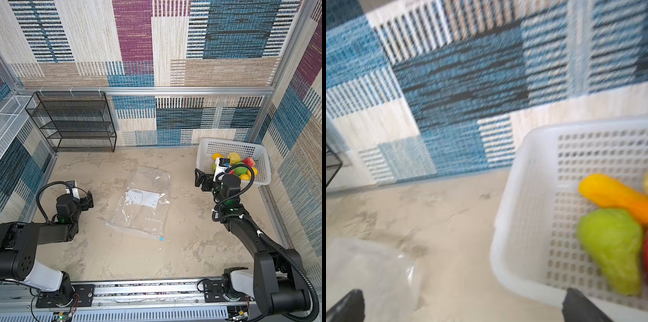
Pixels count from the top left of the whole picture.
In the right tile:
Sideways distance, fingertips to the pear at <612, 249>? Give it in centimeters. For the fingers to line up with the pear at <612, 249>, the hand should shift 16.6 cm to the right.
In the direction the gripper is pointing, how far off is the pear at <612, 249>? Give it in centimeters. Projected onto the approach axis, the distance from the fingertips to the pear at <612, 249> comes to 11.4 cm.
